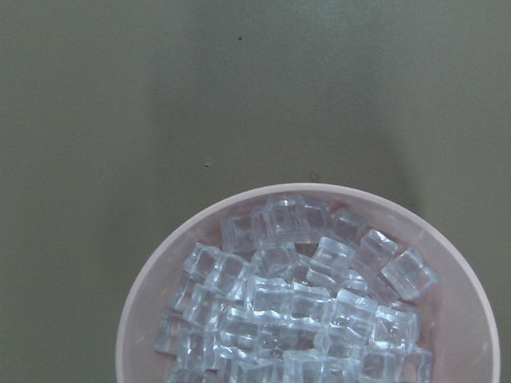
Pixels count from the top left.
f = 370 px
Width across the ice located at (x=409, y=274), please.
Approx. 2.4 cm.

